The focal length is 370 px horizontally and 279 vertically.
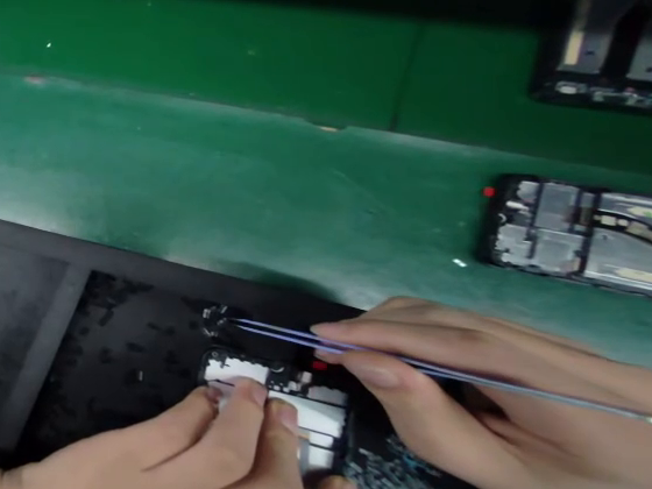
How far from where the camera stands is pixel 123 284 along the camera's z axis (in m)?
0.230

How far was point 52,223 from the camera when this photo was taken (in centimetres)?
21.7

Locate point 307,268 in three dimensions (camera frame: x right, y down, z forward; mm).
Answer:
(-4, 21, 297)

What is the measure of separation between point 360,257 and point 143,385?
0.557 feet

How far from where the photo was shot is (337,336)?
0.678 ft

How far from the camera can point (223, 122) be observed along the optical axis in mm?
278

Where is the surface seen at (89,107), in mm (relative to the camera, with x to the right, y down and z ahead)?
(-126, -124, 232)

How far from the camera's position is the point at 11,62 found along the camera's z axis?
0.683ft

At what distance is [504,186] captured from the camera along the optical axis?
352mm

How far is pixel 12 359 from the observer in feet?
0.642

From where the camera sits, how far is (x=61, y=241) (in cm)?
20.0

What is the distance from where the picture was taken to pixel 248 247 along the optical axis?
28.0 centimetres

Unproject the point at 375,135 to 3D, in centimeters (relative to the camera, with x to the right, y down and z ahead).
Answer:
(3.5, -9.4, 32.5)
